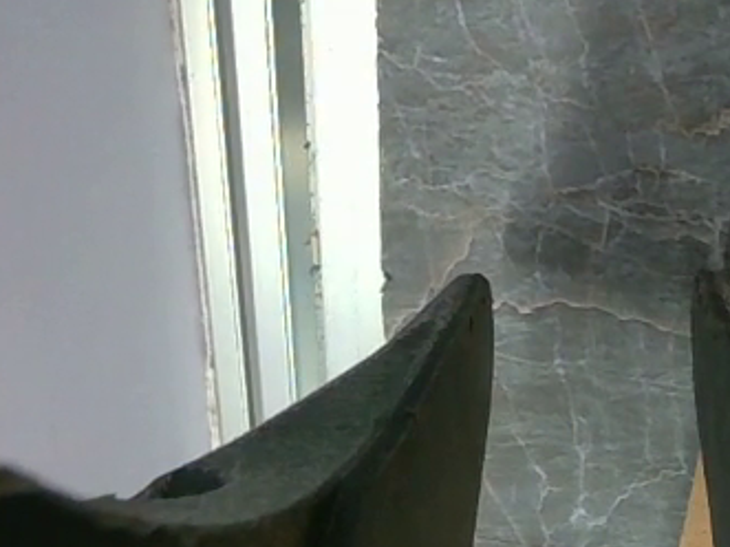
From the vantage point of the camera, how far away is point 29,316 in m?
0.23

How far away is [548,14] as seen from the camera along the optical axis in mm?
140

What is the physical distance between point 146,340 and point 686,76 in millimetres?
176

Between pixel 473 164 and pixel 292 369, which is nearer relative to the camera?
pixel 473 164

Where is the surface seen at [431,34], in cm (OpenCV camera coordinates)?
(1.0, -3.8, 15.2)

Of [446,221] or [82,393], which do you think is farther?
[82,393]

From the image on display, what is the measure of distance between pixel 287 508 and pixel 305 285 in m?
0.15

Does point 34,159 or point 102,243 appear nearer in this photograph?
point 34,159

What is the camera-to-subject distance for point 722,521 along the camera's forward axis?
0.373ft

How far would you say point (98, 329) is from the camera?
10.00 inches

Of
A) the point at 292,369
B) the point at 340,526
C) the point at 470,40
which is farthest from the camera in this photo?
the point at 292,369

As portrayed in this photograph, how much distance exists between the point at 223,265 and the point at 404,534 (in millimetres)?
184

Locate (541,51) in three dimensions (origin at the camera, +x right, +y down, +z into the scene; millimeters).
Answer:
(27, -34, 143)

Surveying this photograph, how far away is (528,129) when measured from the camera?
149 mm

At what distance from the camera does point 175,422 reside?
28.7cm

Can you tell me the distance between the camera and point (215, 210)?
25.7 centimetres

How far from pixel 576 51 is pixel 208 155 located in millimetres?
130

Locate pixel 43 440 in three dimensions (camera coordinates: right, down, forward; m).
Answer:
(-0.071, 0.037, 0.248)

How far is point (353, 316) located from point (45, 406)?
0.08 m

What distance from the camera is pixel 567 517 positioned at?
0.18 metres

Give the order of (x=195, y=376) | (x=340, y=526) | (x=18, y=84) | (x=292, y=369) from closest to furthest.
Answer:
(x=340, y=526)
(x=18, y=84)
(x=292, y=369)
(x=195, y=376)

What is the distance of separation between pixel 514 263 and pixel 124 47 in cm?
12.0

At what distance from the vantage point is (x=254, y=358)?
266 mm
